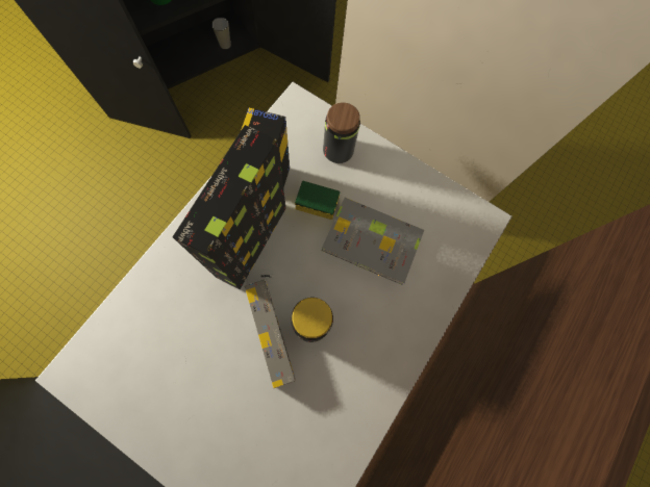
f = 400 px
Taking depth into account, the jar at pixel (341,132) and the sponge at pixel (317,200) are 15 cm apart.
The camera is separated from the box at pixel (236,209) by 58 cm.
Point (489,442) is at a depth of 67 cm.
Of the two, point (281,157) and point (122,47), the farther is point (122,47).
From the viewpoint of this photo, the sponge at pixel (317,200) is 85 cm away.
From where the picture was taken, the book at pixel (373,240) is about 85 cm away.
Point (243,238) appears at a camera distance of 68 cm.
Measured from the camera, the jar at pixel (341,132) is 79 cm away.
